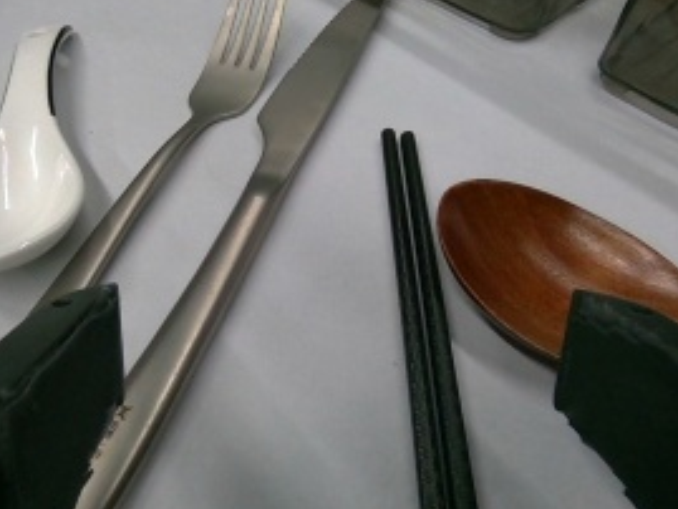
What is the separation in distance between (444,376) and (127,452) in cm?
7.1

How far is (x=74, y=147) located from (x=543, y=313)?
147 millimetres

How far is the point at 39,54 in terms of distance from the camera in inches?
7.13

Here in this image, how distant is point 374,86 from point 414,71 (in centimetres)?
1.6

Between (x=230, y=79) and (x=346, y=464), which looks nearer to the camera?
(x=346, y=464)

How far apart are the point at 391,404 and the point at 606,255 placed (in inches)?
2.44

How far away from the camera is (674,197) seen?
0.530 feet

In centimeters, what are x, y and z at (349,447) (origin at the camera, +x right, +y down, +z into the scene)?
(0.2, 4.1, 11.7)

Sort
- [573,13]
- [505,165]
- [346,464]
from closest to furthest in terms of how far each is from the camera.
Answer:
1. [346,464]
2. [505,165]
3. [573,13]

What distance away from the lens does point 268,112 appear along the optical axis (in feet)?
0.58

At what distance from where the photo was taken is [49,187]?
0.467 ft

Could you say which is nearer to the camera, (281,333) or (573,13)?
(281,333)

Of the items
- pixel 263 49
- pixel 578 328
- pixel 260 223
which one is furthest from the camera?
pixel 263 49

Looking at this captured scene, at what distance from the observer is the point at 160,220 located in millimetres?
153

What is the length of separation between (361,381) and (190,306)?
0.149 feet

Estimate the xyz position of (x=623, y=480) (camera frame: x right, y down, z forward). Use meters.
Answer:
(0.040, 0.032, 0.080)

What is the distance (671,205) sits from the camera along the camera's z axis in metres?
0.16

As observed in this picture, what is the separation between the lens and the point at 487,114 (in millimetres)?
181

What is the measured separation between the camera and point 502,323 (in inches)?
4.96

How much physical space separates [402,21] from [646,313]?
0.534 feet

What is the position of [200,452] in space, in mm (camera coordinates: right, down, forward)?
(-30, 43, 115)

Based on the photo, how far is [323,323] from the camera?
0.14 metres
